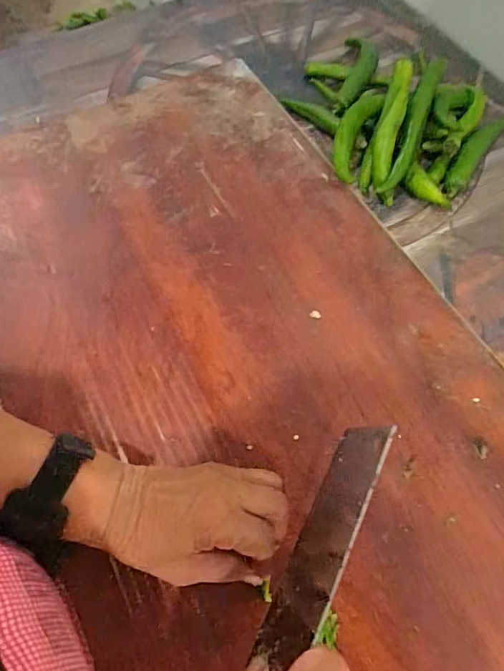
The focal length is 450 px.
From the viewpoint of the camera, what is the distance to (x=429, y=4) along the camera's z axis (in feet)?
2.578

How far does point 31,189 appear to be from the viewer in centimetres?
49.2

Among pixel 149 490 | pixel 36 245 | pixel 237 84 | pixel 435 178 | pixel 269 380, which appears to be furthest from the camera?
pixel 237 84

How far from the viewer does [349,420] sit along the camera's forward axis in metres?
0.379

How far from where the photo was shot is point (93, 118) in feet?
1.819

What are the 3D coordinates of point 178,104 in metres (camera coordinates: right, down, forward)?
(-0.092, -0.289, 0.568)

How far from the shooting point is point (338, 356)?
1.342 ft

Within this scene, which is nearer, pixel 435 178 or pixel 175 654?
pixel 175 654

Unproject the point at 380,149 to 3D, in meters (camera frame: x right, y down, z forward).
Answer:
(0.141, -0.204, 0.497)

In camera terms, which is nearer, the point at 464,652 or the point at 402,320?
the point at 464,652

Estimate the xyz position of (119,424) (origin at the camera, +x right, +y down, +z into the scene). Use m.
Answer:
(-0.109, 0.073, 0.374)

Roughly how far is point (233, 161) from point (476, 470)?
0.401 meters

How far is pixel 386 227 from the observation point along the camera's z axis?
1.629 feet

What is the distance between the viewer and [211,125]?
1.805 feet

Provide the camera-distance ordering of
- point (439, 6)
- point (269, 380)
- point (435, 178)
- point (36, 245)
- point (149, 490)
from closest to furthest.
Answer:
point (149, 490) < point (269, 380) < point (36, 245) < point (435, 178) < point (439, 6)

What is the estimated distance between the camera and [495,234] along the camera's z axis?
1.623 feet

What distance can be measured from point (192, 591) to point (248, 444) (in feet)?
0.366

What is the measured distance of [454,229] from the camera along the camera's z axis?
498 mm

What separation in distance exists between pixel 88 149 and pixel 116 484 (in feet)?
1.330

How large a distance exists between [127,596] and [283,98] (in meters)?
0.581

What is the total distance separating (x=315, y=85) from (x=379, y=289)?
0.319 m

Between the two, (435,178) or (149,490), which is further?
(435,178)

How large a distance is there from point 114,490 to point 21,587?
68 mm
